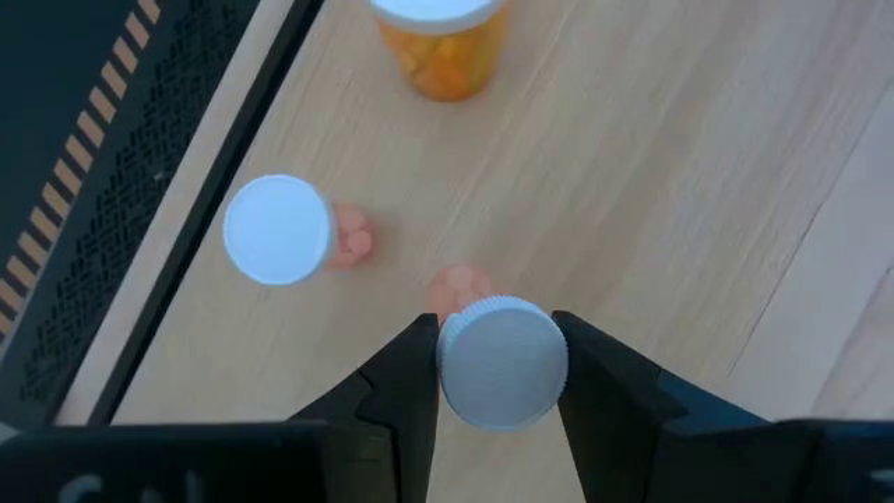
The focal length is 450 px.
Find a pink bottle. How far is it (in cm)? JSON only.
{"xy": [280, 229], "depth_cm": 10.4}
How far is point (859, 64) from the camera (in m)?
0.159
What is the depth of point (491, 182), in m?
0.163
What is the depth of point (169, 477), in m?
0.036
